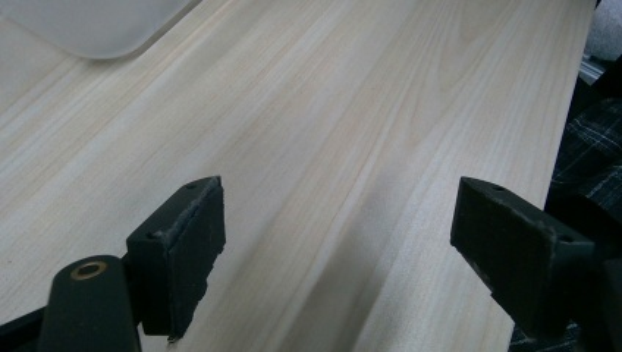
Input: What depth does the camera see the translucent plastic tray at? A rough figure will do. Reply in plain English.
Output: 151 mm or so.
